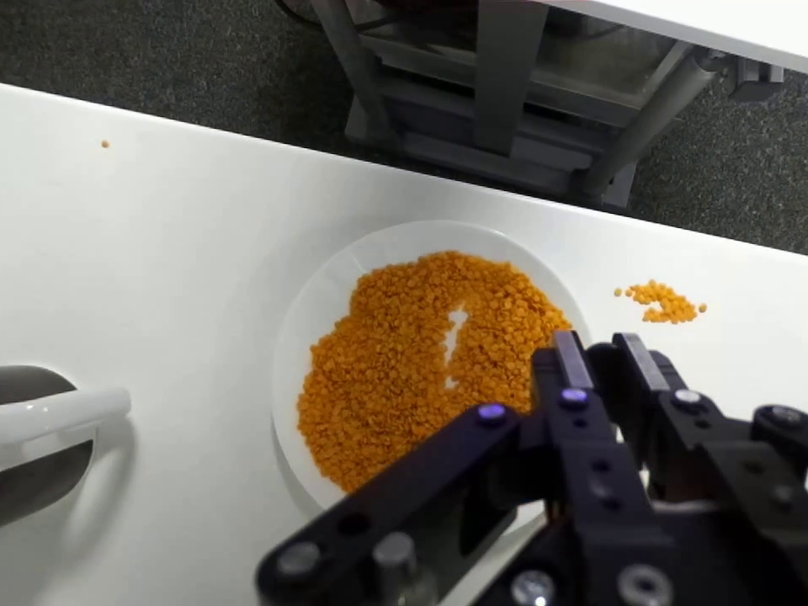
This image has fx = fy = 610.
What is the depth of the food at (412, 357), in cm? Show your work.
Actual size ≈ 15.2 cm
Edges: (299, 409), (546, 298)
Size in pixels = √((546 − 299)² + (409 − 298)²) = 271 px
Depth = focal length × actual size / size in pixels = 610 × 15.2 / 271 = 34.2 cm
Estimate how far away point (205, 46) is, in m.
1.230
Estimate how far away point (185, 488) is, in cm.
34.9
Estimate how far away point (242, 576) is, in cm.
34.7
